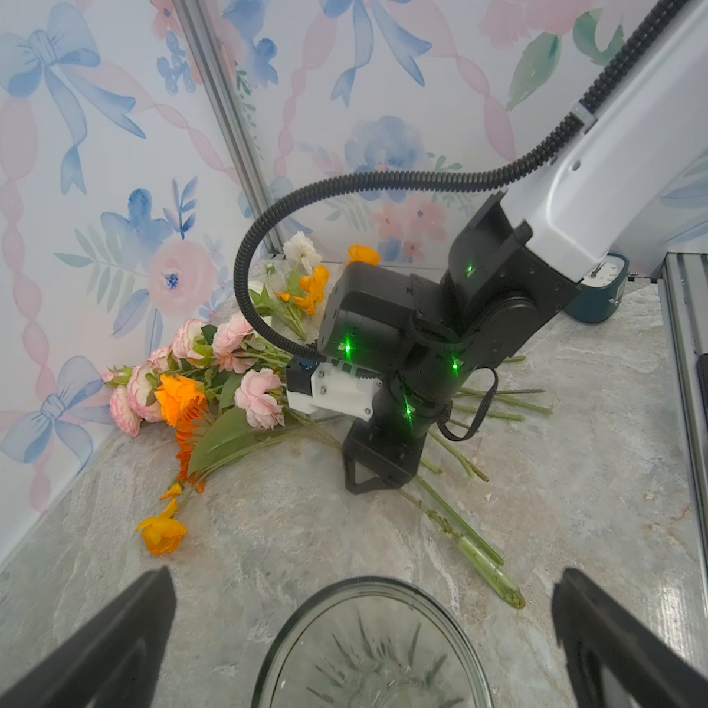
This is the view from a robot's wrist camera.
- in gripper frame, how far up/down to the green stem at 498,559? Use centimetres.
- 23.7 cm down.
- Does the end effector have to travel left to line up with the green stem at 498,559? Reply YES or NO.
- NO.
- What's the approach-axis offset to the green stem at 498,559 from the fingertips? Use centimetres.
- Approx. 19.2 cm.
